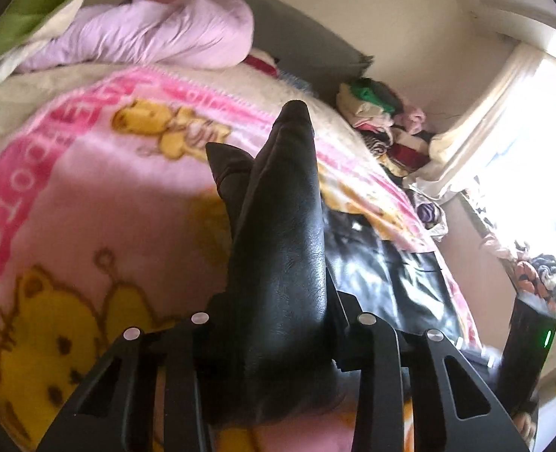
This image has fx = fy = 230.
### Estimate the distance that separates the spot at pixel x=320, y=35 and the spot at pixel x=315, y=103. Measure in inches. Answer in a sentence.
The spot at pixel x=315, y=103 lies at a distance from the spot at pixel x=320, y=35 of about 30.0 inches.

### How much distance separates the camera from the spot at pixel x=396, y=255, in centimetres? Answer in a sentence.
The depth of the spot at pixel x=396, y=255 is 33.1 centimetres.

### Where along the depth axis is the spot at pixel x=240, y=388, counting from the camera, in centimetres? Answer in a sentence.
Measured from the camera, the spot at pixel x=240, y=388 is 6.8 centimetres away.

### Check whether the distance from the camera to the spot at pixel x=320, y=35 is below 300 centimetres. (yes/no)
yes

